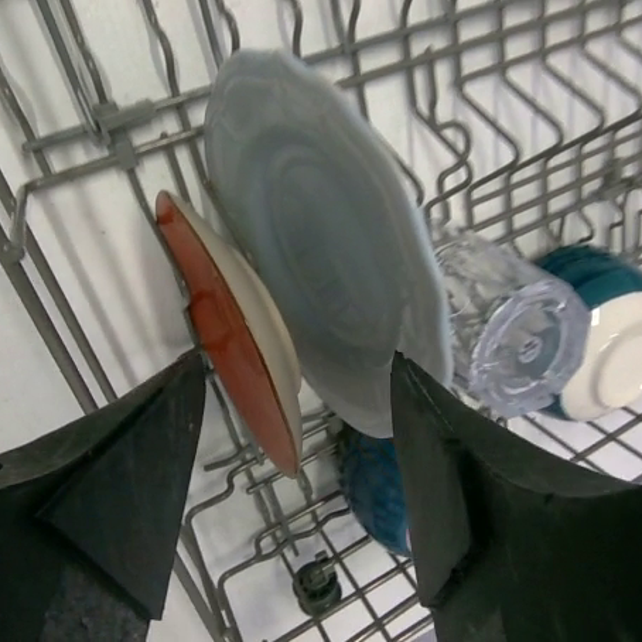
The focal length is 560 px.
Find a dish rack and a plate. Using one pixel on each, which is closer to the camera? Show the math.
Dish rack: pixel (553, 103), depth ≈ 32.3 cm
Plate: pixel (234, 313), depth ≈ 18.6 cm
Compare the depths: 18.6 < 32.3
Answer: plate
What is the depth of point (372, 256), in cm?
16.6
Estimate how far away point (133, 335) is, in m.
0.267
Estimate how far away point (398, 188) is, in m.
0.143
